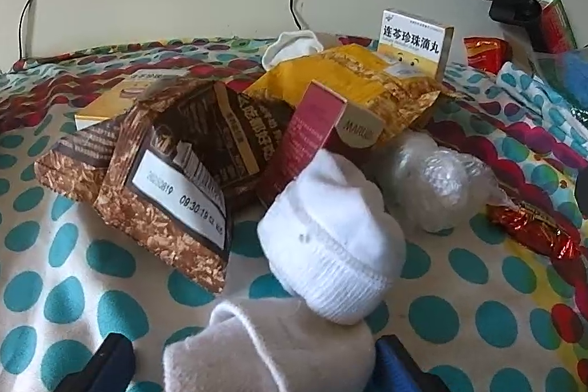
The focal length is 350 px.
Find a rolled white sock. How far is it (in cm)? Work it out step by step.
Location: (332, 239)
Edge pixels: (281, 192), (388, 289)
Apparent size = sqrt((388 - 281)**2 + (289 - 192)**2) = 144 px
Physical size ~ 4.7 cm
Distance from the camera = focal length * physical size / apparent size = 350 * 4.7 / 144 = 11.4 cm
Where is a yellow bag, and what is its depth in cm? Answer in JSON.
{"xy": [350, 84], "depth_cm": 18.9}
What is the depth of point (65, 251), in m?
0.15
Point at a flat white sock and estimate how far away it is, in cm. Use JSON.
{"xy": [264, 387], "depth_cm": 8.8}
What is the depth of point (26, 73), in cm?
38.6
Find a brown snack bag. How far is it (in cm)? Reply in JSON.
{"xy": [172, 182], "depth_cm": 13.2}
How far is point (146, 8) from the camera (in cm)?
37.4
